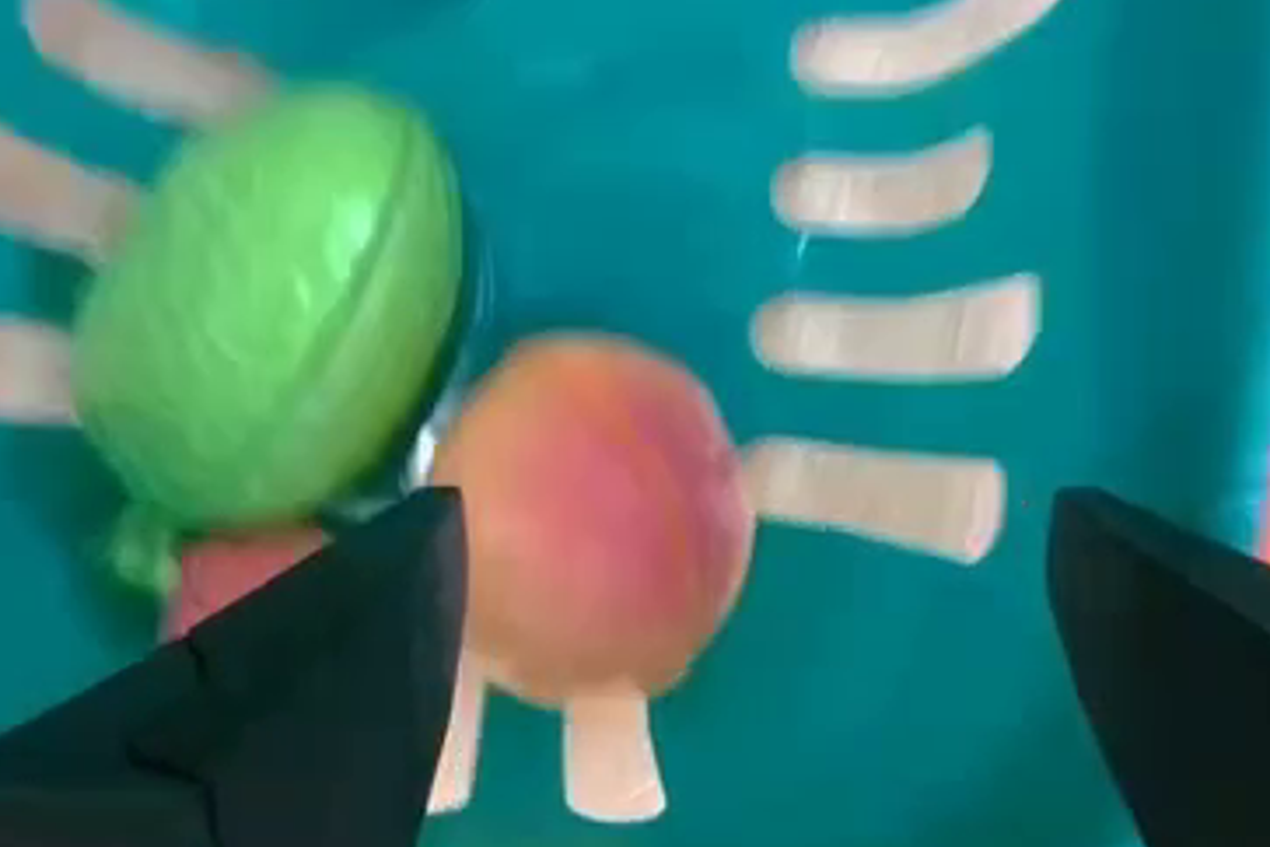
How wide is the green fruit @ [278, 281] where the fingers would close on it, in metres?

0.045 m

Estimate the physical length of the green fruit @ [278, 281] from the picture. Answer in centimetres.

6.8 cm

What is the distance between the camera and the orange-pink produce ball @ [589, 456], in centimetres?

16.6 cm

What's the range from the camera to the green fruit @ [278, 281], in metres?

0.152 m

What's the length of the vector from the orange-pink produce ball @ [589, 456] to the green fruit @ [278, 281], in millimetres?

49 mm

